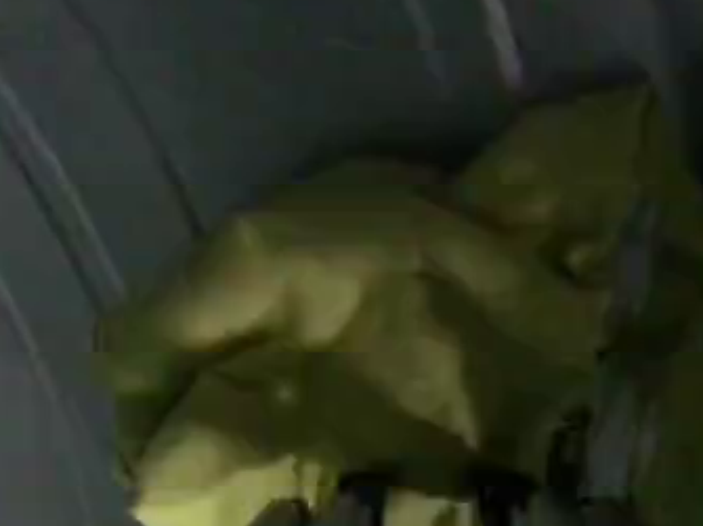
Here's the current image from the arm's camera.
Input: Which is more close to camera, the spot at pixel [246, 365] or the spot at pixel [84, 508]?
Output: the spot at pixel [246, 365]
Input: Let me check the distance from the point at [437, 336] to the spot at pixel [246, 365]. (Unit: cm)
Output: 5.6 cm
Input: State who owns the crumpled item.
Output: Can't tell from the photo
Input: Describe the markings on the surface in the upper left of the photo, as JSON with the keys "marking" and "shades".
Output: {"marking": "streaks or lines", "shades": ["light", "dark"]}
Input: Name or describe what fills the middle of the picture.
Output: A crumpled, yellowish, cloth-like item
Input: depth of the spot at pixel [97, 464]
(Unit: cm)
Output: 28.9 cm
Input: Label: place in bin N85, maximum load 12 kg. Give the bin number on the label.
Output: The label gives the bin number as N85.
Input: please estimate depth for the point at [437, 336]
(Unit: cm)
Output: 19.1 cm
